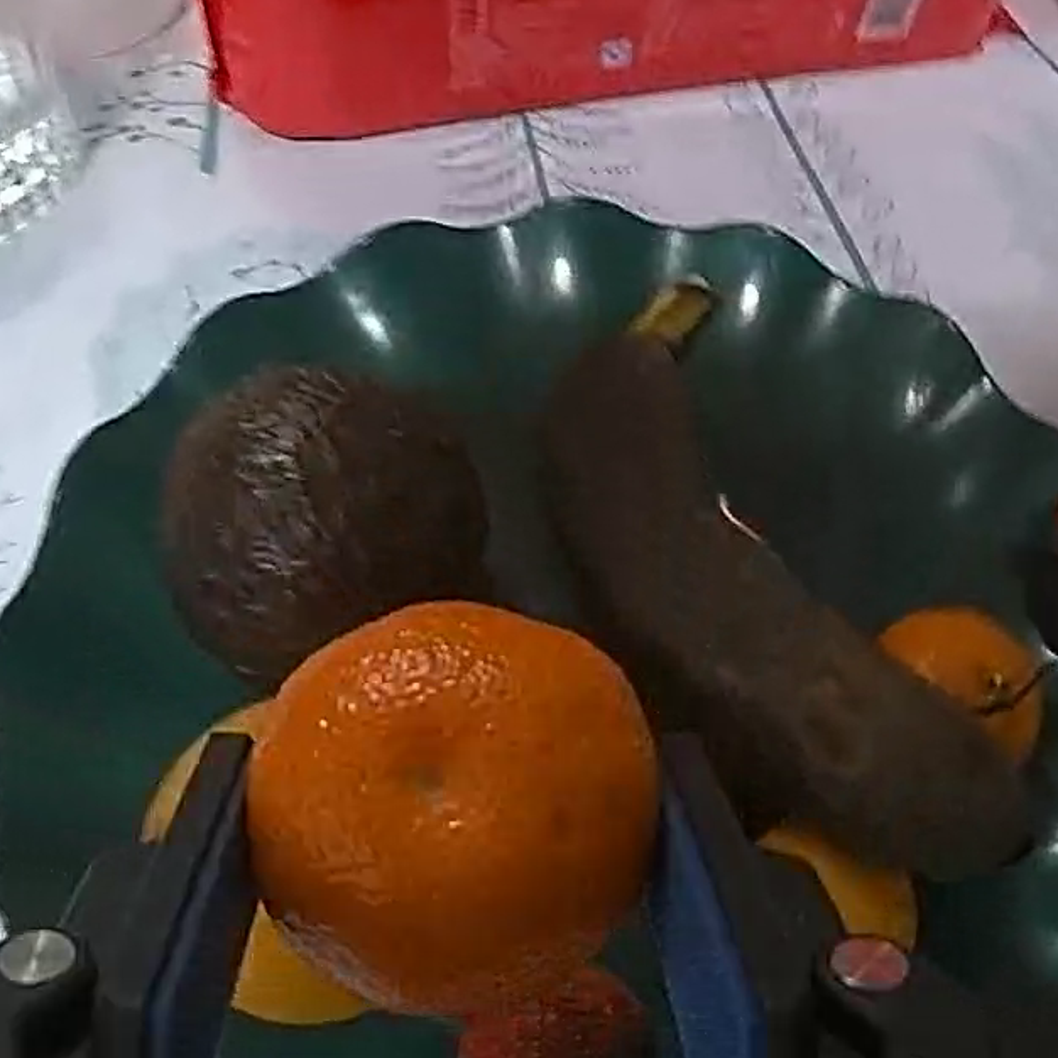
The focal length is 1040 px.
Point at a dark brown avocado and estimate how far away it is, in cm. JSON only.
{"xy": [327, 526], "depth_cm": 17.0}
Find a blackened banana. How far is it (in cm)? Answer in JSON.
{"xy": [766, 627], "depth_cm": 16.3}
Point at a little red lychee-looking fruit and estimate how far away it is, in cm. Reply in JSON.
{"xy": [546, 1041], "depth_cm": 14.8}
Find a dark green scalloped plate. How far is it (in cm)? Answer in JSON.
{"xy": [935, 374], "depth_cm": 22.2}
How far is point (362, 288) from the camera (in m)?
0.240
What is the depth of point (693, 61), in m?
0.299
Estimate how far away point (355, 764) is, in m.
0.097
